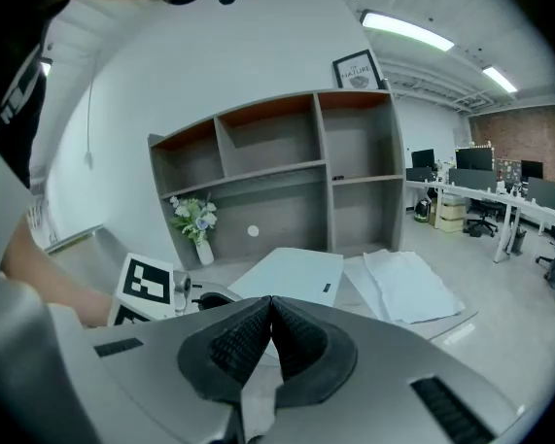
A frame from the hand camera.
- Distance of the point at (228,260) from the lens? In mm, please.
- ~634 millimeters
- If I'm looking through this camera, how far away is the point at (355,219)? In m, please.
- ~0.562 meters
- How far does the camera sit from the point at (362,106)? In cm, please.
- ~41.1 centimeters
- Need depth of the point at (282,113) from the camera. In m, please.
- ~0.459 meters
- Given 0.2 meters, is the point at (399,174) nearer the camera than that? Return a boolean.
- False
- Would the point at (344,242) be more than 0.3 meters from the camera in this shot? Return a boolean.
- True
